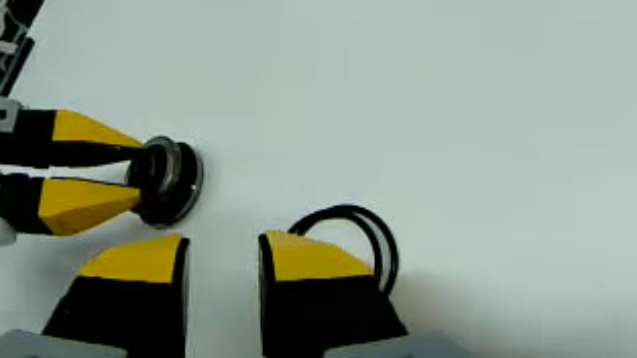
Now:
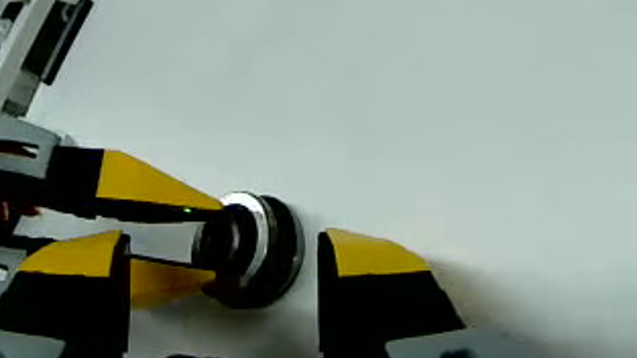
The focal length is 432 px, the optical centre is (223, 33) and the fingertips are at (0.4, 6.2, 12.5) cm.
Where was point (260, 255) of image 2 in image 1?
[168, 179]
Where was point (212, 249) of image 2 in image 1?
[137, 177]
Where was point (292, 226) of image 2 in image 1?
[194, 162]
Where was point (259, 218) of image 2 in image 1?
[170, 152]
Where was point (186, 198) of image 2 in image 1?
[119, 141]
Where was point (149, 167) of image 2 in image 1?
[94, 122]
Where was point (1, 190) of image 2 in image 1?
out of view
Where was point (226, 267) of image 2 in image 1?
[145, 193]
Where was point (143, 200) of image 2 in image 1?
[86, 142]
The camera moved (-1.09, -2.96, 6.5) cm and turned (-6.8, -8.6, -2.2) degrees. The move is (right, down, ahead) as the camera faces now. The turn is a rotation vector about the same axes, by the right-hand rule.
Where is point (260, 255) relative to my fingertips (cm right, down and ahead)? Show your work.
Same point in image 1: (168, 179)
Lens distortion: too large to triangulate
Depth ≈ 12.6 cm
Right of the camera ≈ 1.2 cm
Down from the camera ≈ 7.2 cm
Offset = (right, down, depth) - fingertips = (1.2, 7.2, 12.6) - (0.4, 6.2, 12.5) = (0.8, 1.0, 0.1) cm
Between the fingers? maybe
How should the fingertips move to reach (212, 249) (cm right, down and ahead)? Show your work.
Same point in image 1: (137, 177)
Lens distortion: noticeable, but triangulation still works here
Without the rotation = (137, 177) rotated by (6.8, 8.6, 2.2) degrees = (200, 118)
Disparity in y = 118 - 249 = -131 px
Pixels from centre = 118 - 33 = 85 px
Depth = (focal length · move down - pixels from centre · move ahead) / disparity = (432 · (-2.96) - 85 · 6.5) / (-131) = (-1278.72 - 552.5) / (-131) = -1831.22 / (-131) = 14.0 cm
Right of the camera ≈ -0.4 cm
Down from the camera ≈ 7.7 cm
Offset = (right, down, depth) - fingertips = (-0.4, 7.7, 14.0) - (0.4, 6.2, 12.5) = (-0.8, 1.5, 1.5) cm
Between the fingers? maybe
